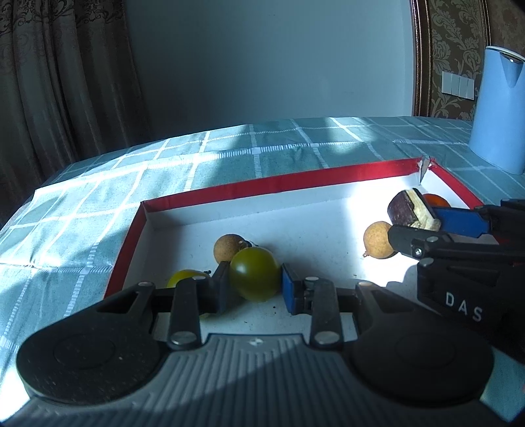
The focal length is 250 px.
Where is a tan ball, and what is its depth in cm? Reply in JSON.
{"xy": [226, 248], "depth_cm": 16.8}
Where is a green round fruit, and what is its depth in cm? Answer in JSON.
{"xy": [253, 277], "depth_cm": 13.5}
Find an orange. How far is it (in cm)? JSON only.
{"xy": [434, 199], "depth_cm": 17.2}
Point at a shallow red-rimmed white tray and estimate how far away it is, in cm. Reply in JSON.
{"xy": [229, 191], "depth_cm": 22.7}
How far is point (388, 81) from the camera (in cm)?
78.1
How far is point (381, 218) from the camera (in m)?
0.208
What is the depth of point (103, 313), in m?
0.063
